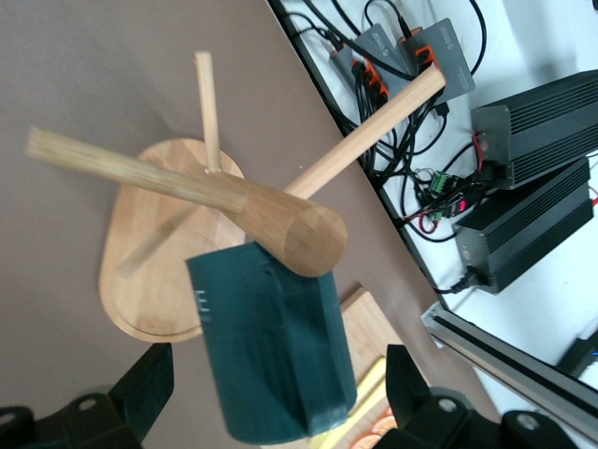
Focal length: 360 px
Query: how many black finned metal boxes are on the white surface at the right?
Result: there are two of them.
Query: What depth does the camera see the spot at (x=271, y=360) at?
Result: Around 0.128 m.
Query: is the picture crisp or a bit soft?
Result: a bit soft and hazy
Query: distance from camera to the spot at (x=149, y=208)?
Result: The depth is 0.361 m.
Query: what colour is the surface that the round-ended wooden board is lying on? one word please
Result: brown
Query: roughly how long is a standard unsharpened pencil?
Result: about 19 cm
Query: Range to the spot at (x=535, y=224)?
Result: Roughly 0.555 m.
